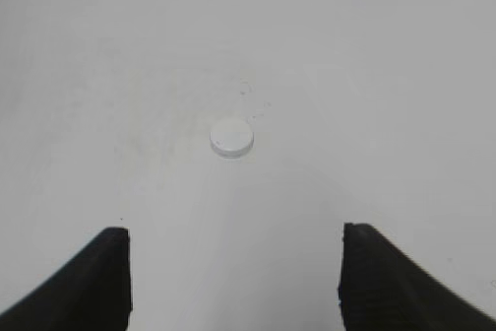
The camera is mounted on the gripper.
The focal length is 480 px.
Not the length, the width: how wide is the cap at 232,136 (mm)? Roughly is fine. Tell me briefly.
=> Probably around 39 mm.
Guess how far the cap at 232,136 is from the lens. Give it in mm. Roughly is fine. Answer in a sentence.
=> It's about 437 mm away.
